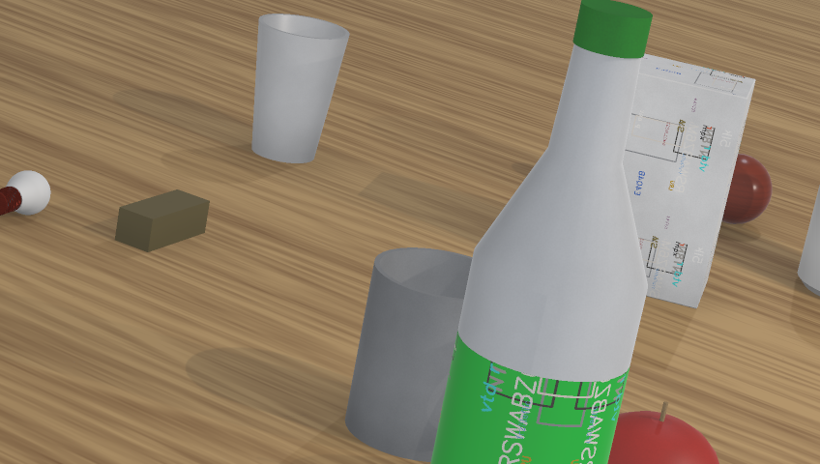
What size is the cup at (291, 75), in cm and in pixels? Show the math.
Real span ≈ 11.9 cm
Opposite edges: (271, 159), (306, 16)
Span in pixels = √((306 - 271)² + (159 - 16)²) = 147 px
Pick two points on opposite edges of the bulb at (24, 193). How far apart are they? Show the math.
Real span ≈ 2.8 cm
Opposite edges: (24, 171), (25, 214)
Span in pixels = √((25 - 24)² + (214 - 171)²) = 43 px
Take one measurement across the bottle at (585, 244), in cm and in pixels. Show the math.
Real span ≈ 6.4 cm
Opposite edges: (491, 225), (641, 256)
Span in pixels = √((641 - 491)² + (256 - 225)²) = 153 px
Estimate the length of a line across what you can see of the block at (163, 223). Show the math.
Real span ≈ 3.5 cm
Opposite edges: (155, 197), (169, 244)
Span in pixels = √((169 - 155)² + (244 - 197)²) = 49 px
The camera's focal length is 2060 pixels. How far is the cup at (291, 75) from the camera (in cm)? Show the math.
Distance from the camera = focal length × real span / span in pixels = 2060 × 11.9 / 147 = 166.8 cm
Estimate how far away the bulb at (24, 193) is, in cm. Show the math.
Distance from the camera = focal length × real span / span in pixels = 2060 × 2.8 / 43 = 134.1 cm
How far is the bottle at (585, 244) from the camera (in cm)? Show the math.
Distance from the camera = focal length × real span / span in pixels = 2060 × 6.4 / 153 = 86.2 cm
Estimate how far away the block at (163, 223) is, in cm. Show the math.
Distance from the camera = focal length × real span / span in pixels = 2060 × 3.5 / 49 = 147.1 cm
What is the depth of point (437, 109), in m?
1.838
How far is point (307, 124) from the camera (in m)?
1.592
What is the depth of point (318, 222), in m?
1.476
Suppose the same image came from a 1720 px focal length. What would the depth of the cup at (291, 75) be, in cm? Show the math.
Distance from the camera = focal length × real span / span in pixels = 1720 × 11.9 / 147 = 139.2 cm
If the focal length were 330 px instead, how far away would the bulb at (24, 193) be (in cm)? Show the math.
Distance from the camera = focal length × real span / span in pixels = 330 × 2.8 / 43 = 21.5 cm
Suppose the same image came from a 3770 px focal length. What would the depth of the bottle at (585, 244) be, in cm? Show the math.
Distance from the camera = focal length × real span / span in pixels = 3770 × 6.4 / 153 = 157.7 cm
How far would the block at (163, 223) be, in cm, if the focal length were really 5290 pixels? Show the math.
Distance from the camera = focal length × real span / span in pixels = 5290 × 3.5 / 49 = 377.9 cm
